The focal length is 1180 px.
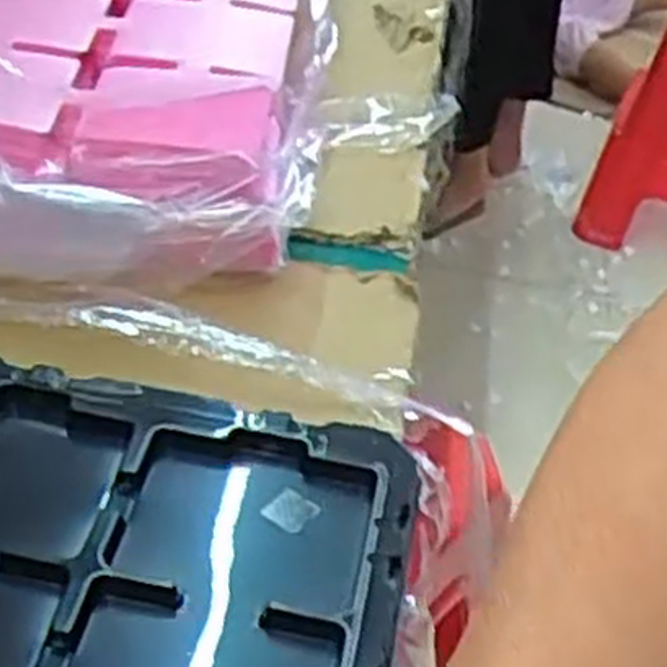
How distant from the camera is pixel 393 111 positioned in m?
0.735

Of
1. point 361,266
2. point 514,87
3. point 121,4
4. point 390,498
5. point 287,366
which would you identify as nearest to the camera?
point 390,498

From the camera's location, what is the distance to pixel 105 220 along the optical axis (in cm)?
53.9

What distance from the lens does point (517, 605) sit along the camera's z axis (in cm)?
31.7

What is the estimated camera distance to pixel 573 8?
245.5cm

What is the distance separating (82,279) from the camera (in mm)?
558

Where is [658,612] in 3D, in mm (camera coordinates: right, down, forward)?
(85, 73, 309)

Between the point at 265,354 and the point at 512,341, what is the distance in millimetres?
1264

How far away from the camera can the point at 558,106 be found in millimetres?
2123

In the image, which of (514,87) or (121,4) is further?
(514,87)

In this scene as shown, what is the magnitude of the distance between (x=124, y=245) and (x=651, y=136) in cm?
147.4

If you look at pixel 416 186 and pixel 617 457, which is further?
pixel 416 186

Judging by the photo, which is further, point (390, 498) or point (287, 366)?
point (287, 366)

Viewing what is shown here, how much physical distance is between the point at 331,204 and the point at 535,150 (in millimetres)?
1505

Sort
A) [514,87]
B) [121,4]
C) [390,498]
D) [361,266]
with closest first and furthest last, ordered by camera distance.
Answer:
[390,498] → [361,266] → [121,4] → [514,87]

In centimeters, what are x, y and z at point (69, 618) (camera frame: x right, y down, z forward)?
(-9.8, 10.6, 42.6)

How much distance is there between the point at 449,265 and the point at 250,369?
1331 mm

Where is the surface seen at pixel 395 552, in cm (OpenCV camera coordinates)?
(2.4, 8.6, 46.0)

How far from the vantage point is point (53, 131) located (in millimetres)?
568

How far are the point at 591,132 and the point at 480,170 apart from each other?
326mm

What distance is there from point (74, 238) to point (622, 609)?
0.328 m

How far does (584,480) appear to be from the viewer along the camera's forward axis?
1.084 ft

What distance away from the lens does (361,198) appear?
66.4 cm
